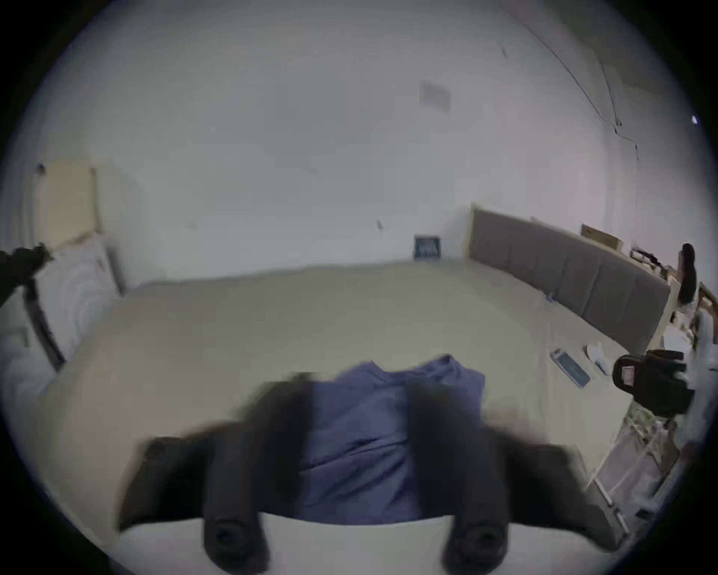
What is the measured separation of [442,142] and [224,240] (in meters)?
1.309

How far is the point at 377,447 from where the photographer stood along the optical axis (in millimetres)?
270

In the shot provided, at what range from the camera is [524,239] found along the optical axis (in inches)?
32.32

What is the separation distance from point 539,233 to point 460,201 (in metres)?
0.547

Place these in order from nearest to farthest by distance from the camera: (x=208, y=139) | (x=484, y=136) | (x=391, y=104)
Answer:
(x=208, y=139) < (x=391, y=104) < (x=484, y=136)

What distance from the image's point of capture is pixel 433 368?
17.55 inches

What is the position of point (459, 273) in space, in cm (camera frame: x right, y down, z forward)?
(55.1, -8.5, 109.2)

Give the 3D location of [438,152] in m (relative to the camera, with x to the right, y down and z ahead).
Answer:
(0.453, -0.781, 1.001)

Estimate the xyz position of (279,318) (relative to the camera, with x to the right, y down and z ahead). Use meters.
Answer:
(-0.272, 0.103, 0.686)

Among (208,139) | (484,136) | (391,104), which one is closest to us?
(208,139)

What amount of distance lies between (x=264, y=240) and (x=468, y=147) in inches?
51.75

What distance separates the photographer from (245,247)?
0.958 metres

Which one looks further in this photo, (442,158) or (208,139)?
(442,158)

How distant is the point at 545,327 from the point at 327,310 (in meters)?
0.802

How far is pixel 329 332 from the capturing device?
0.618m

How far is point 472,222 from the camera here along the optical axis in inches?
47.66

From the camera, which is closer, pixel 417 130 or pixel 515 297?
pixel 515 297

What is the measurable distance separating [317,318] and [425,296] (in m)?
0.443

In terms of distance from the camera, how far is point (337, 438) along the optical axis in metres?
0.274

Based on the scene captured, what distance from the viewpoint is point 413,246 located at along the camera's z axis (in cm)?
118.8

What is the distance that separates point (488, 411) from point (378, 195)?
1022 mm

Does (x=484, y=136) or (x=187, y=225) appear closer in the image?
(x=187, y=225)

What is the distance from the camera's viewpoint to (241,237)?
935mm
